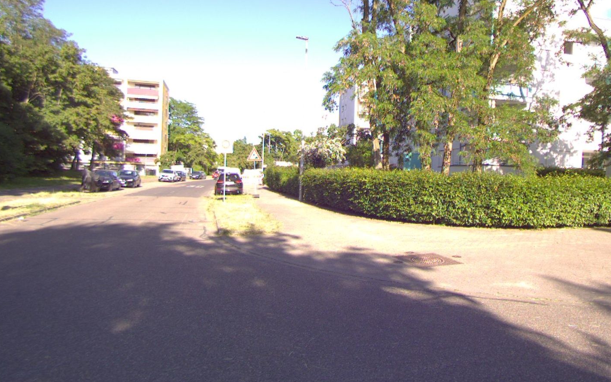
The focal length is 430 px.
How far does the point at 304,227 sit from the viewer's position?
12049 millimetres

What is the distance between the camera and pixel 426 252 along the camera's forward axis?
8597mm

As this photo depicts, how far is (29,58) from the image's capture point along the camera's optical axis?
37911 millimetres

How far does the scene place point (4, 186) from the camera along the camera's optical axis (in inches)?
996

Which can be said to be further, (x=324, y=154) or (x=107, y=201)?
(x=324, y=154)

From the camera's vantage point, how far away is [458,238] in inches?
401

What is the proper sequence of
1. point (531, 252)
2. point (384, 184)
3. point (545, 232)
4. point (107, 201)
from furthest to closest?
point (107, 201) → point (384, 184) → point (545, 232) → point (531, 252)

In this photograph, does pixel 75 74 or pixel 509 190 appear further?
pixel 75 74

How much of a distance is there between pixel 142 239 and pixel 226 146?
436 inches

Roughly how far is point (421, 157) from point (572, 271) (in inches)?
537

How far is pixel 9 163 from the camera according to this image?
27.6 meters

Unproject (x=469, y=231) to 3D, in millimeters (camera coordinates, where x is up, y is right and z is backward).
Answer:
(-1051, 4387, -11088)

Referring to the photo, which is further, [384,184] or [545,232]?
[384,184]

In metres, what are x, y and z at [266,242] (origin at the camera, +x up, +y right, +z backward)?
(-1.13, -0.86, -9.89)

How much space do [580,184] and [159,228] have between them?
40.0 ft

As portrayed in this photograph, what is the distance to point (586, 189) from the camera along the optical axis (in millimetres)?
12179

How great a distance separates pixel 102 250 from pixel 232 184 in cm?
2045

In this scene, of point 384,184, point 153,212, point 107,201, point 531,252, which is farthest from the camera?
point 107,201

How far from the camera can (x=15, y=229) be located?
10995mm

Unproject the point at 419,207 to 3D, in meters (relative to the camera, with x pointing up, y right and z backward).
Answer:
(-0.49, 3.47, -12.72)

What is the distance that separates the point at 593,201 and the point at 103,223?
47.3 ft

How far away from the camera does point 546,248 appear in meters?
9.06

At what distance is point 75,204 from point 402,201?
44.8 feet
